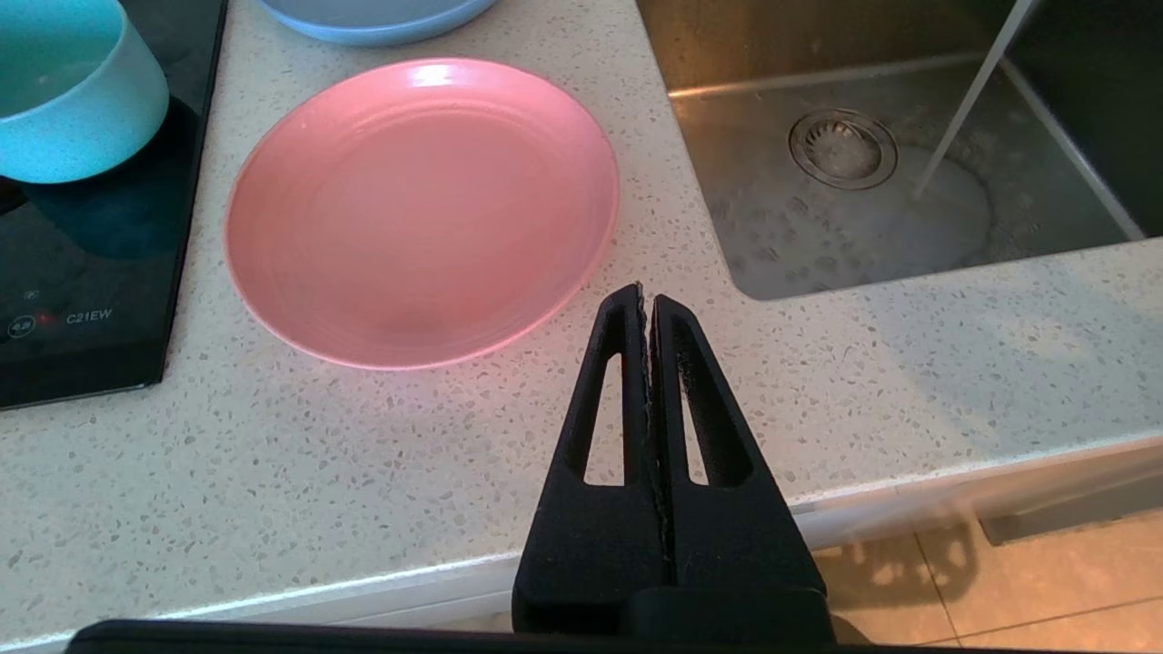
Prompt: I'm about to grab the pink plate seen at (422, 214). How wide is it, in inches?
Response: 8 inches

